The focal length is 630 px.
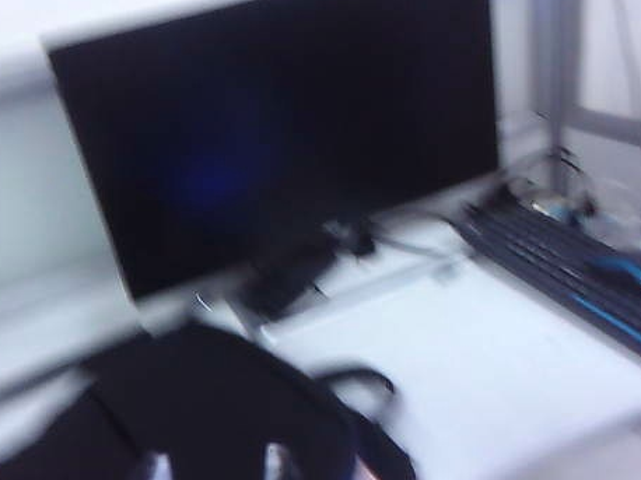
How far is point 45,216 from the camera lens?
2.481 feet

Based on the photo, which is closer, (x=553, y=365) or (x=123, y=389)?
(x=123, y=389)

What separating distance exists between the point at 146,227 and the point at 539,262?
0.471m

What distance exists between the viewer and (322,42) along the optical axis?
2.310ft

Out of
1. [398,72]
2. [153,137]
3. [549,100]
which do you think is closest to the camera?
[153,137]

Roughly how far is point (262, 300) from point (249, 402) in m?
0.326

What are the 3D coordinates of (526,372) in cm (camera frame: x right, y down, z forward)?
(20.8, 13.4, 66.6)

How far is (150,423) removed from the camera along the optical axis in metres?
0.484

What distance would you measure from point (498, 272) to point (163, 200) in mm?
430

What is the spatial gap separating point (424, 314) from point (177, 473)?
410mm

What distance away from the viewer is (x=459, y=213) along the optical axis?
95.2cm

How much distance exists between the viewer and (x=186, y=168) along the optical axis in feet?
2.282

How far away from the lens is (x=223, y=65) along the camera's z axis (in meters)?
0.666

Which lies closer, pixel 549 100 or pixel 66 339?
pixel 66 339

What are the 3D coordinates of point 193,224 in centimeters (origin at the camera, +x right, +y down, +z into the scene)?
(-14.7, -1.8, 72.8)

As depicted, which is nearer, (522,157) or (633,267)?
(633,267)

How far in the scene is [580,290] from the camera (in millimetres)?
737

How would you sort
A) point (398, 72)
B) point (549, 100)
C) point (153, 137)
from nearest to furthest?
point (153, 137), point (398, 72), point (549, 100)

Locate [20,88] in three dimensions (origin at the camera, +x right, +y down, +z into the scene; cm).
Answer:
(-32.5, -16.4, 66.8)

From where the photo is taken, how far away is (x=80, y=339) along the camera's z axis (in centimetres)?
78.4

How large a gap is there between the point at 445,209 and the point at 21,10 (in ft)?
2.097

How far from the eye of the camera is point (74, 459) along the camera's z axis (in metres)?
0.476

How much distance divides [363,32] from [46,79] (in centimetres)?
35.6
